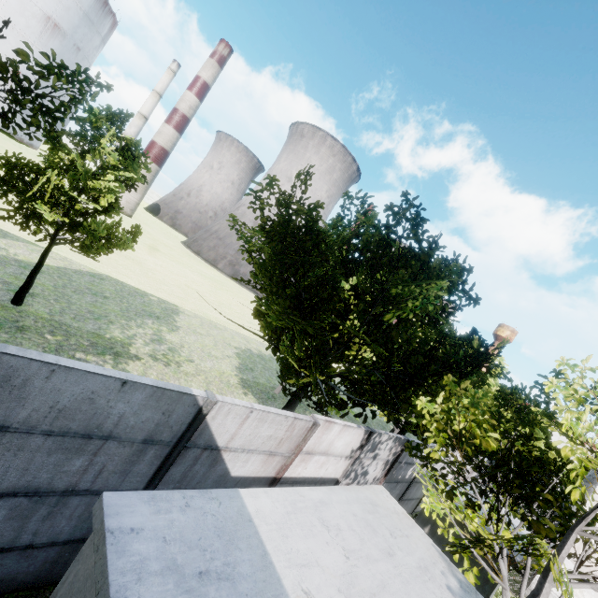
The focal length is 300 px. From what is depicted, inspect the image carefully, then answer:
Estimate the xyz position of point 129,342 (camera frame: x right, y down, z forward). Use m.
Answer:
(-7.48, 1.92, 13.18)

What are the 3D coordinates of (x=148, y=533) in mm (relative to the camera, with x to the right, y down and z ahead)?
(-1280, 1994, 2537)

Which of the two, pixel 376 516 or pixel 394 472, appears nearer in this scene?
pixel 376 516

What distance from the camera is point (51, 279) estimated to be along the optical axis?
14.1 metres

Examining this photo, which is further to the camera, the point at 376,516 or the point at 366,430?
the point at 366,430

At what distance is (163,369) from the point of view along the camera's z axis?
504 inches

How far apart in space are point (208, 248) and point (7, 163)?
65.8m

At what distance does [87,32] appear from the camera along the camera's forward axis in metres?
61.9

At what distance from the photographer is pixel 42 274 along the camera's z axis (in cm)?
1409

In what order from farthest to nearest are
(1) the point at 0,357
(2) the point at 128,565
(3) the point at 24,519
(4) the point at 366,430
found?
(4) the point at 366,430, (3) the point at 24,519, (1) the point at 0,357, (2) the point at 128,565

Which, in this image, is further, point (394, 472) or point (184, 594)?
point (394, 472)

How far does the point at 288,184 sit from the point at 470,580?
79.8m

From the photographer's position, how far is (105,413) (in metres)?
3.93

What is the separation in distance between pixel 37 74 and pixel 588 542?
1584 centimetres

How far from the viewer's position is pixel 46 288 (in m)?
13.1

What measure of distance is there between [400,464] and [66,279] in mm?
17571

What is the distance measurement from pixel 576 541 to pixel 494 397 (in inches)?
324

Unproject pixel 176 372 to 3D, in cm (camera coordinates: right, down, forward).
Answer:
(-545, 326, 1327)

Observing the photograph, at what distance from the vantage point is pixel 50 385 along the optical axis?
343cm

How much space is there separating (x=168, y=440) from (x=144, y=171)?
6503cm

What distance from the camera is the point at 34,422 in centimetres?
350

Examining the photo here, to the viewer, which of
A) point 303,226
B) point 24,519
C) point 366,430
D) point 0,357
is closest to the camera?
point 0,357

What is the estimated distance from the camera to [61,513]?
165 inches
